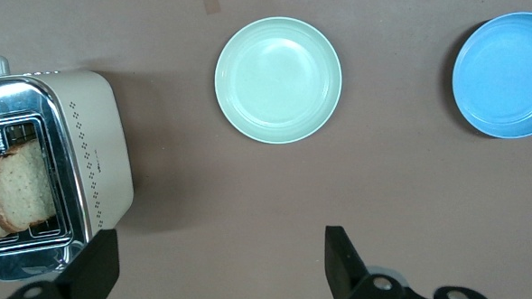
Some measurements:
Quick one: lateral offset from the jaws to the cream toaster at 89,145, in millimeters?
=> left by 193
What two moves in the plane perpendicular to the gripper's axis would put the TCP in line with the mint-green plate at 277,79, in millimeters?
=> right by 61 and up by 64
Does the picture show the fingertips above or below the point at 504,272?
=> Above
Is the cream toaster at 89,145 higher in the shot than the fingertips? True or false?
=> True
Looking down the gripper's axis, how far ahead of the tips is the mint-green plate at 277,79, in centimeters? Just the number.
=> 40.7
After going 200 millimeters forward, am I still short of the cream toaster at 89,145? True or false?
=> True
